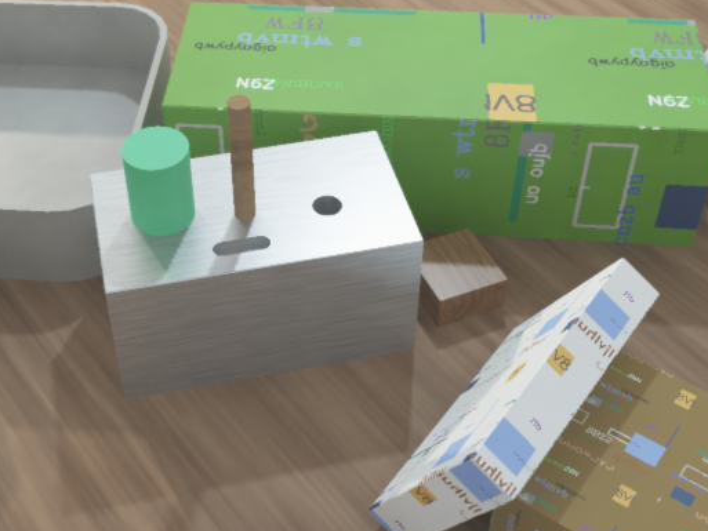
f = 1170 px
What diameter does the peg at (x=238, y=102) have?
1 centimeter.
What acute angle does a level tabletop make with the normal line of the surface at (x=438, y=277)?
90 degrees.
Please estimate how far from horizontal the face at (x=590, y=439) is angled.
0 degrees.
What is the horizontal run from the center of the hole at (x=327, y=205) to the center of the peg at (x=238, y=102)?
3 centimeters.
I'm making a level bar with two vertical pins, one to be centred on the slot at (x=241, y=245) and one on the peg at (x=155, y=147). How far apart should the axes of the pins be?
4 centimeters.
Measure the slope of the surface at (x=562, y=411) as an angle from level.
30 degrees.
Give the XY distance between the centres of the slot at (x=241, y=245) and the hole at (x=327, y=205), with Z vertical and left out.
4 centimeters.
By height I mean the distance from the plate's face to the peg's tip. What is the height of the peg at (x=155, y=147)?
4 centimeters.
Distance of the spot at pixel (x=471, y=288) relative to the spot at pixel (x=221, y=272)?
12 centimeters.
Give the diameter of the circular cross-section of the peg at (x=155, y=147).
3 centimeters.
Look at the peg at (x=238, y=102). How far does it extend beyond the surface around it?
6 centimeters.
